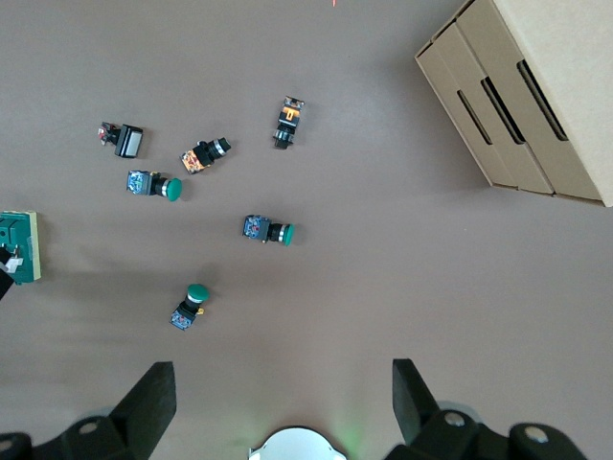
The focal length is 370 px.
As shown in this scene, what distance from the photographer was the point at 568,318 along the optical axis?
64.5 centimetres

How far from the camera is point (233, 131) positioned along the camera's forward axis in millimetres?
595

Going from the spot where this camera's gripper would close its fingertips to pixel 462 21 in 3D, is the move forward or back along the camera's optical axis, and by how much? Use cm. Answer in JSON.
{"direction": "forward", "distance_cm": 22.4}

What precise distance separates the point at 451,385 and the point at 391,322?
0.560ft

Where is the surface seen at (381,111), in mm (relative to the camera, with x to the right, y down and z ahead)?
(115, -189, 583)

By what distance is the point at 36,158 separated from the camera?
24.12 inches

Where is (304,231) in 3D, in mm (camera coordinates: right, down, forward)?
(-8, 0, 626)

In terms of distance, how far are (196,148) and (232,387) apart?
0.438m

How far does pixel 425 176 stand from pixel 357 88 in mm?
177

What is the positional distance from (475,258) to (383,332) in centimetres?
20.3

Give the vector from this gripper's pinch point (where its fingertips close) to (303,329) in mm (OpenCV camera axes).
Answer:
(1, 115, 499)

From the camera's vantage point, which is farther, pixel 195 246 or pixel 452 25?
pixel 195 246

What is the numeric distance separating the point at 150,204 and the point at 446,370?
599 millimetres

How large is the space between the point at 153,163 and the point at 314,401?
513 mm

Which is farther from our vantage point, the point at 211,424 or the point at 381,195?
the point at 211,424

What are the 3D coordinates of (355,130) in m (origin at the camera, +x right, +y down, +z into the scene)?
(0.075, -0.160, 0.590)

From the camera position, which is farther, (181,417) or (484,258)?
(181,417)

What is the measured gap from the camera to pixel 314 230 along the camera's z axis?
62.5 centimetres

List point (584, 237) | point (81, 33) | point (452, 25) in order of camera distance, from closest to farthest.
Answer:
point (452, 25) < point (81, 33) < point (584, 237)

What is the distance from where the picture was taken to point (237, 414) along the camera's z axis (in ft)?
2.304

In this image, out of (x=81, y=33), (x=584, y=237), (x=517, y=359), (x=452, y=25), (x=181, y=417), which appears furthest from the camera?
(x=181, y=417)

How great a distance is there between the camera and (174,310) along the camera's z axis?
662 millimetres

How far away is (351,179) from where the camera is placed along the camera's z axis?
606 mm

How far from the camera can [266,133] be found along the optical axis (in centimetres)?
59.5

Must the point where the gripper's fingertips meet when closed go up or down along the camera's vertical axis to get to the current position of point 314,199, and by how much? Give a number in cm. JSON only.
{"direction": "up", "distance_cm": 11.2}

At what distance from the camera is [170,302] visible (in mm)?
659

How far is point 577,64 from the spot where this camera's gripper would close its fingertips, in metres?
0.367
